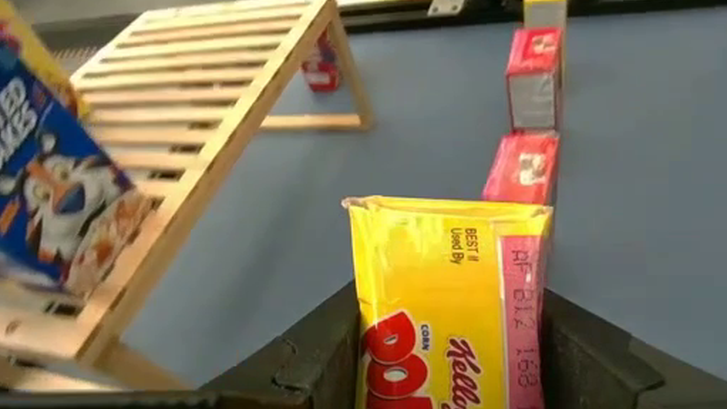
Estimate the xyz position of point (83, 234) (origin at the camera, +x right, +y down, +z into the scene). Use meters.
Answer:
(-0.155, 0.017, 0.267)

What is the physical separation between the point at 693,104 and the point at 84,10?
4749mm

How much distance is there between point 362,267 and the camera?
90 millimetres

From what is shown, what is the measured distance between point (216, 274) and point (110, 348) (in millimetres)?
239

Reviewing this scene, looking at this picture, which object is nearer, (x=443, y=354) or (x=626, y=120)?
(x=443, y=354)

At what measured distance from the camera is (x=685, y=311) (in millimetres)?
339

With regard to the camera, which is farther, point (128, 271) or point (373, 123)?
point (373, 123)

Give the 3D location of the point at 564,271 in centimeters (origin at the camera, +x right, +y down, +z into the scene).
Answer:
(17.7, 5.9, 39.0)

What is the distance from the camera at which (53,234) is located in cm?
25.3

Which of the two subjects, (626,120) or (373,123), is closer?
(626,120)

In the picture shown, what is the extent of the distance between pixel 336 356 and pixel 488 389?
0.100 feet

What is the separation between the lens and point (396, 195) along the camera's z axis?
0.503 m

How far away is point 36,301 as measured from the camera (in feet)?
0.934

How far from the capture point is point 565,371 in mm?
72

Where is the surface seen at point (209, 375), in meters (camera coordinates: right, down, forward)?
(-0.141, 0.158, 0.431)

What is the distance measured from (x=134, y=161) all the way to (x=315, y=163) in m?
0.250

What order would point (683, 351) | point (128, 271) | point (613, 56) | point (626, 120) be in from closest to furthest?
point (128, 271), point (683, 351), point (626, 120), point (613, 56)

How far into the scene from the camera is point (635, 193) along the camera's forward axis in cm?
42.1

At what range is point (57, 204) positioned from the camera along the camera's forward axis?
9.98 inches

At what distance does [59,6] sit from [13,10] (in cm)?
492.0

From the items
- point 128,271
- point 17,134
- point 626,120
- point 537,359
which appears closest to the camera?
point 537,359

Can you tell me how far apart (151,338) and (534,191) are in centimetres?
39.9

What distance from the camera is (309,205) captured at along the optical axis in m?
0.533
